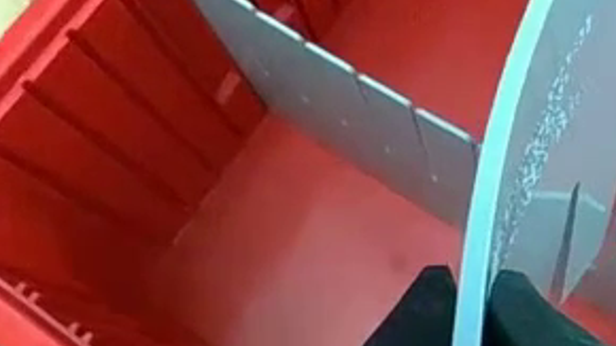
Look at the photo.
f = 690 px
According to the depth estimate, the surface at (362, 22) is 0.470 m from the camera.
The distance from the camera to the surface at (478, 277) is 0.076 m.
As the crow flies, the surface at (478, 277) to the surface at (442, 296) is 0.016 m.
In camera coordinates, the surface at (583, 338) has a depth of 0.075 m.
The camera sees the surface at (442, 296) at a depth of 0.091 m.
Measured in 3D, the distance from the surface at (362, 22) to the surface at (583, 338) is 0.413 m.
